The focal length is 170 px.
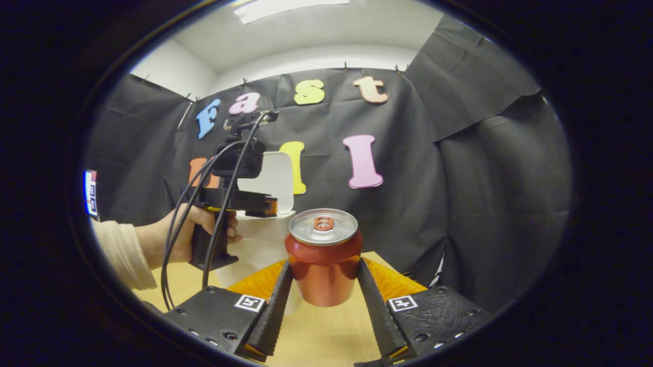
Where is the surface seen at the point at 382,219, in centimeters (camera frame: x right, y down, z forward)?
(26.9, 17.5, 76.0)

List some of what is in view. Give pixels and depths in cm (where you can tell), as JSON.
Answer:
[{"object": "raised lid", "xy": [278, 176], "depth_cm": 45.7}, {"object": "wooden table", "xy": [316, 331]}, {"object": "red pop can", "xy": [322, 260], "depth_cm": 10.2}, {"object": "bin", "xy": [260, 239]}]

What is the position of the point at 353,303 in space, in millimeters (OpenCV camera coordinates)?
(73, 365, 346)

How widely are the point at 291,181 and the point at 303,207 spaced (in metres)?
0.350

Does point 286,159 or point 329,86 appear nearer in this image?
point 286,159

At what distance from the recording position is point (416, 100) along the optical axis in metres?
0.749

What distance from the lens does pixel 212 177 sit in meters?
0.802

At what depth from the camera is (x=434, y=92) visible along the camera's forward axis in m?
0.585

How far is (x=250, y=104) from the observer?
0.910 metres

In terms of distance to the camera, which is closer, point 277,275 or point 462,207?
point 277,275

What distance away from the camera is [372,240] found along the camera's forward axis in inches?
30.05

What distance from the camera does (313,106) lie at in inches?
34.30

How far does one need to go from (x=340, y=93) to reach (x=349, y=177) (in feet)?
2.044

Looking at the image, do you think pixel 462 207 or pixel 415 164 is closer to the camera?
pixel 462 207

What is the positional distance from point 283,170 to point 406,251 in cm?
74.1

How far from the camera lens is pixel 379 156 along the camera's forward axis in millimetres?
763

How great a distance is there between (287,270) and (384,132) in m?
0.840

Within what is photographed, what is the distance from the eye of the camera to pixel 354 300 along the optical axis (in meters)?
0.361
